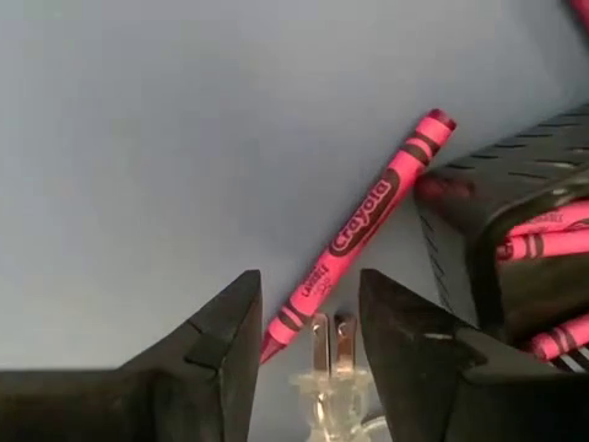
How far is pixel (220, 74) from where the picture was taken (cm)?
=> About 10.0 centimetres.
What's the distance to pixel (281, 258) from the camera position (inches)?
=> About 4.8 inches.
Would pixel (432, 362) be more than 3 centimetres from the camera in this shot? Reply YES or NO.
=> YES.
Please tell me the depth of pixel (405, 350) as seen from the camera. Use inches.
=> About 3.2 inches.
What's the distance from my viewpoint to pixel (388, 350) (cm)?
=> About 9.1 centimetres.
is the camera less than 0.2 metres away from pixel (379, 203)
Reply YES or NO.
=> YES.
